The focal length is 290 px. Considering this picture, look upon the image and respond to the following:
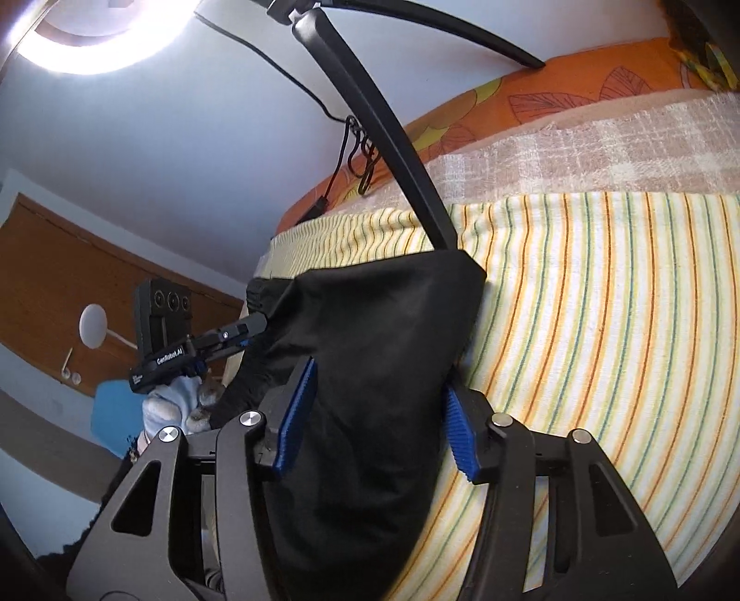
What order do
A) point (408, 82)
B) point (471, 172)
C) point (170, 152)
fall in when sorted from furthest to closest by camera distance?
point (170, 152), point (408, 82), point (471, 172)

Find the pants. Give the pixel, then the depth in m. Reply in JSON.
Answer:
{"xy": [370, 370], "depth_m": 0.131}

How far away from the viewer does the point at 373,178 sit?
264 millimetres

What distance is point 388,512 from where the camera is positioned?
0.101 m

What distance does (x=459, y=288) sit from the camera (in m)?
0.116

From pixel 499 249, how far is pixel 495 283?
17 mm

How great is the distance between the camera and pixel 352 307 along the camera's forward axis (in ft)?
0.527

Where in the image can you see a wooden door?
(70, 277)

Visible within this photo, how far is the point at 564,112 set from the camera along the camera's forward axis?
0.355 ft

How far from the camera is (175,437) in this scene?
2.47 inches

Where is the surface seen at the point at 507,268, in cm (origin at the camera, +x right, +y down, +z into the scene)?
(6.2, -1.2, 11.8)

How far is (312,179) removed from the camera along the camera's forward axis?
42.2 cm

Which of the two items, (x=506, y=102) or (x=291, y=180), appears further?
(x=291, y=180)

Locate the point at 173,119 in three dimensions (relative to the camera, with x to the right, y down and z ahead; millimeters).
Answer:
(-300, -269, 298)

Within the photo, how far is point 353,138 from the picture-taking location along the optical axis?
30.9 cm

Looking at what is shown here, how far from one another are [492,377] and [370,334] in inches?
2.54

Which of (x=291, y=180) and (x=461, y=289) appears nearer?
(x=461, y=289)

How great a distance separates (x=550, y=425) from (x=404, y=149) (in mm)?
139

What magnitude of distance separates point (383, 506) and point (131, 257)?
5.343ft
